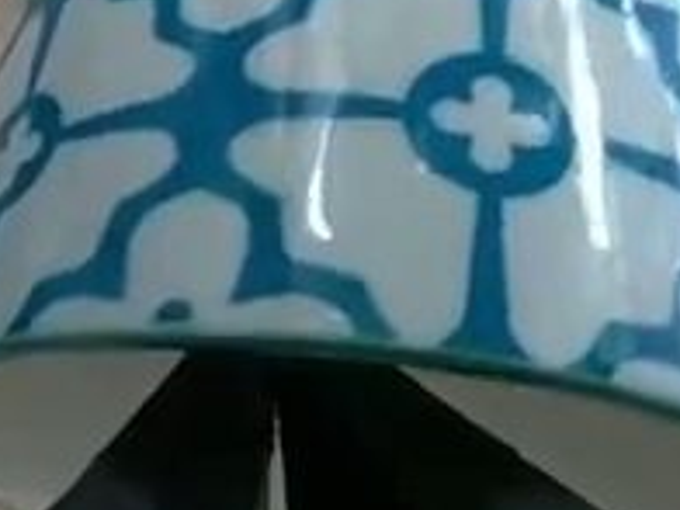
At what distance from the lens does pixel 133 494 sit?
69 millimetres

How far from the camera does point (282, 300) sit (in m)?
0.074

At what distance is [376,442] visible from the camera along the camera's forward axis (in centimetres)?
7.9

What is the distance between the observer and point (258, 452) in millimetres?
77

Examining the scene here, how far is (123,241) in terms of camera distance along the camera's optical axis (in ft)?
0.259

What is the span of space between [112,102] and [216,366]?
22 millimetres

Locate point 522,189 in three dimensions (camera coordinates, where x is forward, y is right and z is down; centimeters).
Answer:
(7.8, 1.2, -0.5)

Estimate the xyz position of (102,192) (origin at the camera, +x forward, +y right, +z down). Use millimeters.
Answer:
(82, -18, -5)

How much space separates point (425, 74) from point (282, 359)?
2.6cm

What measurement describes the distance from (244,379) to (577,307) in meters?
0.027

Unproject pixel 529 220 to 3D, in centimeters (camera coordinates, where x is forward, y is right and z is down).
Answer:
(7.8, 1.2, -0.2)

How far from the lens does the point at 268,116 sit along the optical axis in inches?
3.13

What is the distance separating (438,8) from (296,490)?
41 mm

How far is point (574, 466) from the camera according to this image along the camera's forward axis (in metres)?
0.114

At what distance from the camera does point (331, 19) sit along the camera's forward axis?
82 mm

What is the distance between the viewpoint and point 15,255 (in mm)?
84
